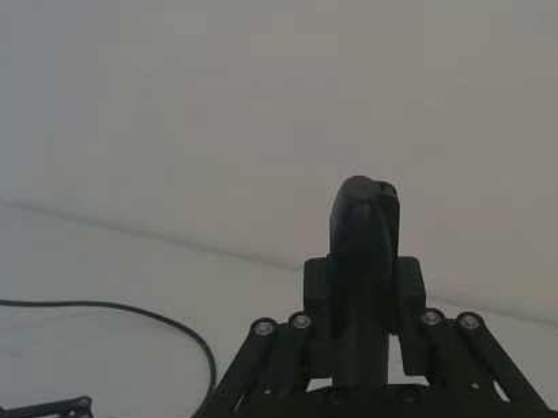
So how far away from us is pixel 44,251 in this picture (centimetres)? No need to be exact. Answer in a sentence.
The z-distance from the camera to pixel 44,251 is 67 centimetres.

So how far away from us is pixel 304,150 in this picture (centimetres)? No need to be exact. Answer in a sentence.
The z-distance from the camera to pixel 304,150 is 57 centimetres.

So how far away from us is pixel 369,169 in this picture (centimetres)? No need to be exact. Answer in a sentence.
The z-distance from the camera to pixel 369,169 is 55 centimetres.

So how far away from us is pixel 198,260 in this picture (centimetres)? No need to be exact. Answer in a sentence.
The z-distance from the camera to pixel 198,260 is 65 centimetres.

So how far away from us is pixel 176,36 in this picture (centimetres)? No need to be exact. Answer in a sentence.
The z-distance from the camera to pixel 176,36 is 59 centimetres.

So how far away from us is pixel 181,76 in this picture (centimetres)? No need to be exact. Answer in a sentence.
The z-distance from the camera to pixel 181,76 is 61 centimetres.

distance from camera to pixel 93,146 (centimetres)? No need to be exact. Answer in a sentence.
Looking through the camera, pixel 93,146 is about 70 centimetres away.

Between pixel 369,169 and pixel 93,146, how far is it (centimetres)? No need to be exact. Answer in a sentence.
The real-world distance between pixel 93,146 and pixel 369,169 is approximately 36 centimetres.

